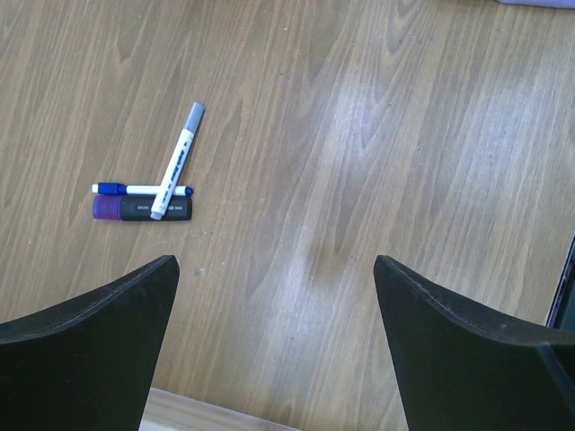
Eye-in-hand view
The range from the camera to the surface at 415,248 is 12.2 in.
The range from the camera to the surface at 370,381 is 12.3 in.
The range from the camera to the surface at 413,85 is 12.5 in.
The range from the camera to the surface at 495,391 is 2.5 in.
